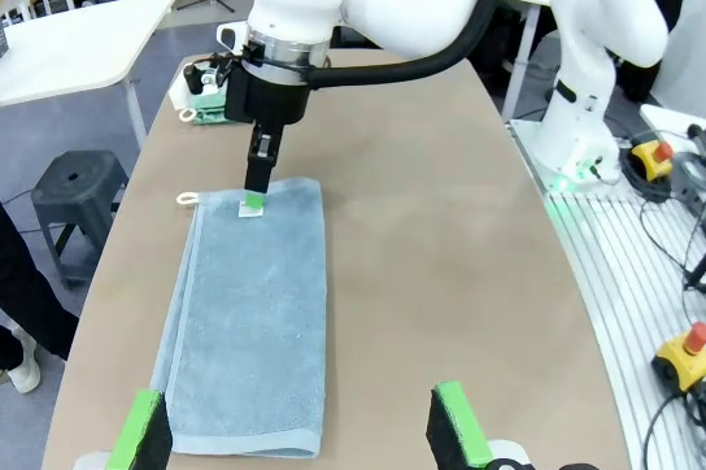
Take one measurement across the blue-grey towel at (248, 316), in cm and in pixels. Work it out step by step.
Real size ≈ 17.1 cm
Edge pixels: (169, 314), (325, 318)
Size in pixels = sqrt((325 - 169)^2 + (318 - 314)^2) = 156 px
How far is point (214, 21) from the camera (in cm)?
329.9
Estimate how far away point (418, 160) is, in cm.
66.5
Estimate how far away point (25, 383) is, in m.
1.343
